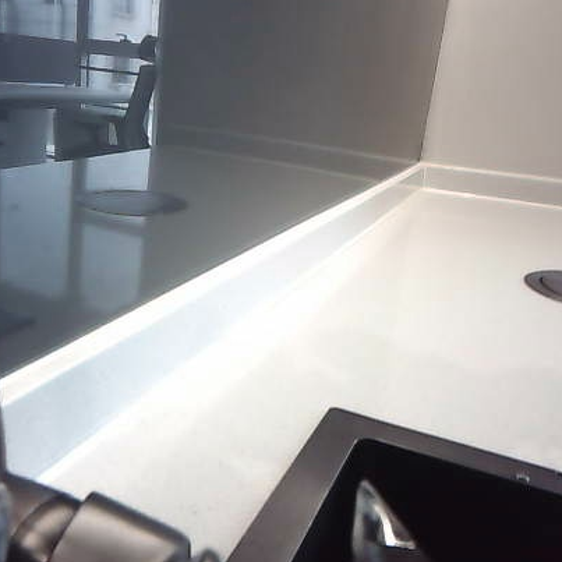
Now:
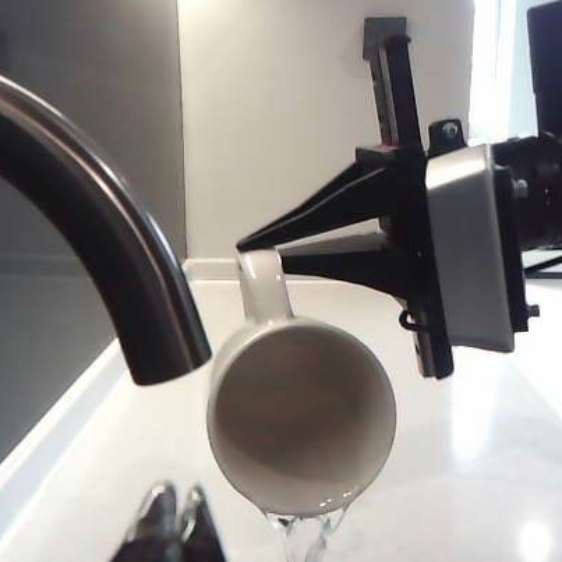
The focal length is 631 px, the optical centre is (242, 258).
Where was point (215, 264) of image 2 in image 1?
[451, 171]
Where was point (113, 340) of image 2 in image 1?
[342, 203]
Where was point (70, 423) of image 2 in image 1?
[294, 258]
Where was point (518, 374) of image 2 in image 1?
out of view
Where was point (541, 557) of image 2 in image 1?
out of view
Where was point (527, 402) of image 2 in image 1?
out of view
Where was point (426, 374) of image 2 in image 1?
out of view
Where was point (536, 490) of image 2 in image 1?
out of view
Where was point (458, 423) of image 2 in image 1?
out of view
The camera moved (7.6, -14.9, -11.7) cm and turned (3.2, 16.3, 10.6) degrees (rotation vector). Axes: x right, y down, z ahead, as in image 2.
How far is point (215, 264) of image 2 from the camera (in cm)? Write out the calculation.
In image 1: (451, 171)
Lens distortion: small
Without the rotation = (451, 171) rotated by (-3.2, -16.3, -10.6) degrees = (249, 191)
Shift in y = 191 - 264 = -73 px
Pixels from centre = 191 - 258 = -67 px
Depth = (focal length * move down - pixels from centre * move ahead) / shift = (631 * (-14.9) - (-67) * (-11.7)) / (-73) = (-9401.9 - 783.9) / (-73) = -10185.8 / (-73) = 139.5 cm
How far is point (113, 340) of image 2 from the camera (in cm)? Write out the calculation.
In image 1: (342, 203)
Lens distortion: small
Without the rotation = (342, 203) rotated by (-3.2, -16.3, -10.6) degrees = (154, 238)
Shift in y = 238 - 340 = -102 px
Pixels from centre = 238 - 258 = -20 px
Depth = (focal length * move down - pixels from centre * move ahead) / shift = (631 * (-14.9) - (-20) * (-11.7)) / (-102) = (-9401.9 - 234) / (-102) = -9635.9 / (-102) = 94.5 cm
